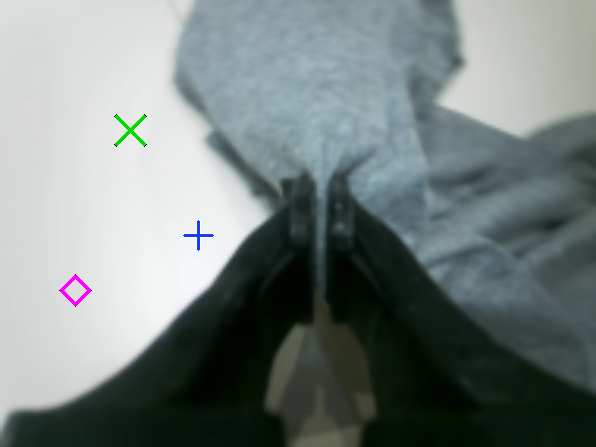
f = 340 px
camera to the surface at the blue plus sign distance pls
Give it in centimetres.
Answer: 19.7 centimeters
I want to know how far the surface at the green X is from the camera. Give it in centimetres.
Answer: 20.8 centimeters
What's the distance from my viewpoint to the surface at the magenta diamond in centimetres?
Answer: 18.4 centimeters
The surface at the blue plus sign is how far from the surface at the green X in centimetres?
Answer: 7.6 centimeters
